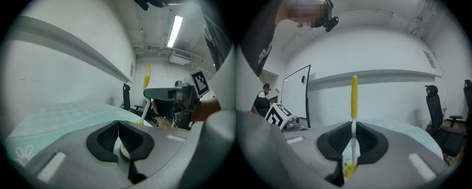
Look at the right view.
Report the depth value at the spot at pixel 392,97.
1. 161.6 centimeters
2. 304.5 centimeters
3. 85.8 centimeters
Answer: 3
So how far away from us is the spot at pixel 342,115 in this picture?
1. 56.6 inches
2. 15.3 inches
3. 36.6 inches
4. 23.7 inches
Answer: 3
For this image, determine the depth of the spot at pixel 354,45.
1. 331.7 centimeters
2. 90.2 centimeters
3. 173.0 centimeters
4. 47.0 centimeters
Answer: 2
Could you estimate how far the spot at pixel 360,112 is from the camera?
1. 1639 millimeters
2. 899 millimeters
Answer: 2
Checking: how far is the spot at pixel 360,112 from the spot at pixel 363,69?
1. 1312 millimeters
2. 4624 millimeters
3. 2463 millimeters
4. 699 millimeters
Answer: 4
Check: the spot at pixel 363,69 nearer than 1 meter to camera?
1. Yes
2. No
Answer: 1
